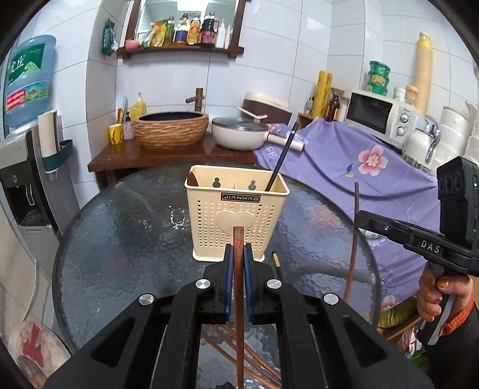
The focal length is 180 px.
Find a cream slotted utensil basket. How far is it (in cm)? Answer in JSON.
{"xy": [217, 209], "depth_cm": 25.4}
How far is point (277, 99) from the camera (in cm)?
96.2
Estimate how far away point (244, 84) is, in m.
1.027
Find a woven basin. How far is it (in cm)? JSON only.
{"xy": [163, 130], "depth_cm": 67.3}
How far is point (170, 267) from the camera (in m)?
0.295
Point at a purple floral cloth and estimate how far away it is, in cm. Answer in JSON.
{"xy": [340, 156], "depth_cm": 83.9}
